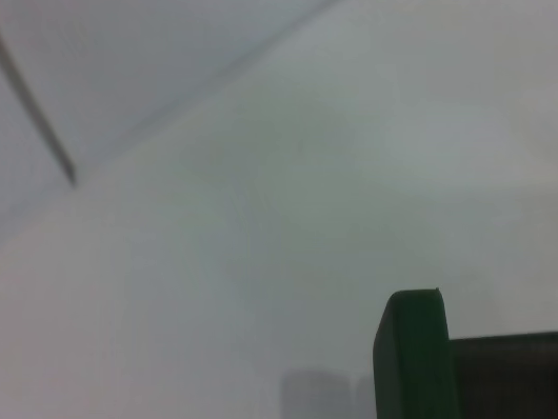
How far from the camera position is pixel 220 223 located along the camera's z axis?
0.406 m

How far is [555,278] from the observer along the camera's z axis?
35.4 centimetres

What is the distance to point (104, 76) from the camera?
0.380 meters

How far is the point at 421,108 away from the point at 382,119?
0.027m

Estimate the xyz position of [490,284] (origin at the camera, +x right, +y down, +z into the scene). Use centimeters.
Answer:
(11.7, 4.2, 35.7)

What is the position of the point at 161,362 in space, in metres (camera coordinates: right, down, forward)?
(-0.066, 0.087, 0.363)

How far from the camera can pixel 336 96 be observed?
1.463 ft

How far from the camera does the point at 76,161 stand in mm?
410

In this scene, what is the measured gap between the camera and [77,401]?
1.173 feet

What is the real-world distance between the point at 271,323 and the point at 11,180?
0.580 ft

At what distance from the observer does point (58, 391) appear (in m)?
0.362

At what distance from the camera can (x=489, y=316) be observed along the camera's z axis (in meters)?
0.347

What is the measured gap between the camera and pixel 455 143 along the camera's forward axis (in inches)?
16.22

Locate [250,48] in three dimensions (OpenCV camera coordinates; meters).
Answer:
(-0.020, -0.110, 0.443)

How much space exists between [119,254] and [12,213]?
0.240 feet

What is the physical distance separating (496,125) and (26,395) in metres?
0.327

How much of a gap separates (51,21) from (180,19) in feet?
0.263

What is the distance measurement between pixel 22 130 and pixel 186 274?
125mm
